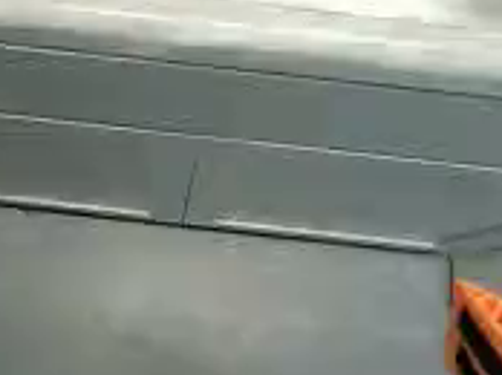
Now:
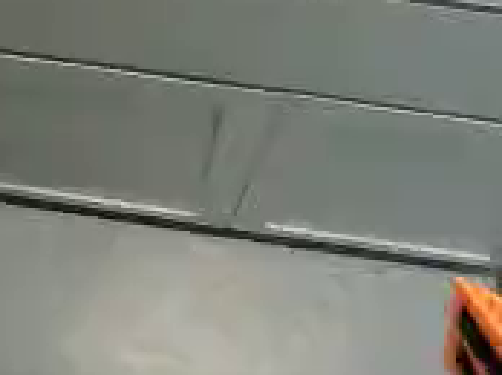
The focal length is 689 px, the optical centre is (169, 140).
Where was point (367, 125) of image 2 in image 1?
[285, 156]
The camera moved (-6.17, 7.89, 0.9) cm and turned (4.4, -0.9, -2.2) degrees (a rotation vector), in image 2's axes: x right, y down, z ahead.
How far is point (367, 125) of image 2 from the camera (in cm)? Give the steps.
Match in image 1: (285, 156)
Lens distortion: small
Without the rotation = (285, 156) rotated by (-4.4, 0.9, 2.2) degrees = (295, 214)
Parallax in y = 214 - 125 = 89 px
Pixels from centre = 214 - 140 = 74 px
Depth = (focal length * move down - pixels from centre * move ahead) / parallax = (689 * 7.89 - 74 * 0.9) / 89 = (5436.21 - 66.6) / 89 = 5369.61 / 89 = 60.3 cm
